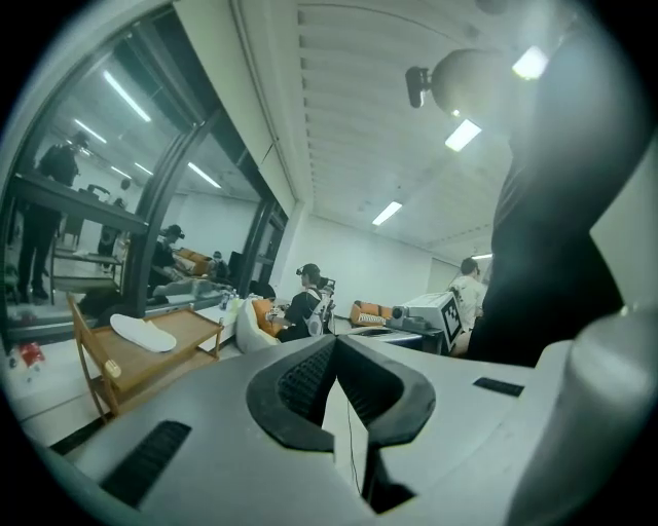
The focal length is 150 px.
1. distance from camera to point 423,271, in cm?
444.2 centimetres
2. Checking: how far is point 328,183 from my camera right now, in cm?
290.6 centimetres
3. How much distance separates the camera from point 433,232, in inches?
137.9 inches
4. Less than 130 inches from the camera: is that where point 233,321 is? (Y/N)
Y
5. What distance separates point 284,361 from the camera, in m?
0.068 metres
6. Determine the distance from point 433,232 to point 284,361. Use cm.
438.8 centimetres
